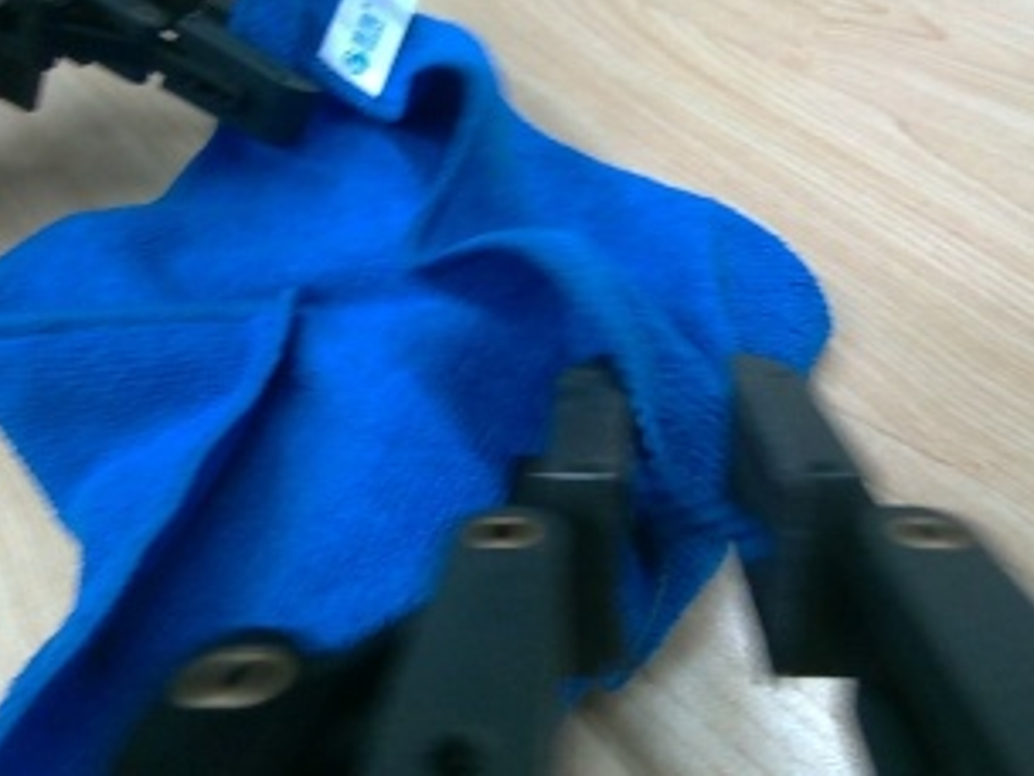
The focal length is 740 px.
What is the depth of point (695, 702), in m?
0.14
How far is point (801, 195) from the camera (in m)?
0.22
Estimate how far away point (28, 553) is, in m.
0.17
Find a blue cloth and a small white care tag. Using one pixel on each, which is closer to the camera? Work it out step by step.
Blue cloth: at (263, 352), depth: about 18.9 cm
Small white care tag: at (365, 35), depth: about 22.2 cm
Depths: 18.9 < 22.2
Answer: blue cloth
